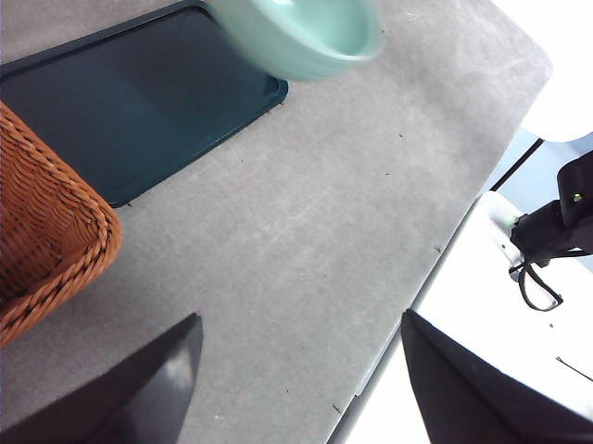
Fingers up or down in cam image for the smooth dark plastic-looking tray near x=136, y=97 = up
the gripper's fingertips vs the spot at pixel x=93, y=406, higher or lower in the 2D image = higher
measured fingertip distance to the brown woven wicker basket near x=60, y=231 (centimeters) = 25.6
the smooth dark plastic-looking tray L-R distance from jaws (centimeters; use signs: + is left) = +16.3
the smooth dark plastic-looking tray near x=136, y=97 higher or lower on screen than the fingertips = higher
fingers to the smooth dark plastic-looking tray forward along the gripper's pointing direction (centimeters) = 32.1
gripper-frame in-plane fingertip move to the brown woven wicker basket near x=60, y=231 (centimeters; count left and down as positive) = [+17.7, +4.3]
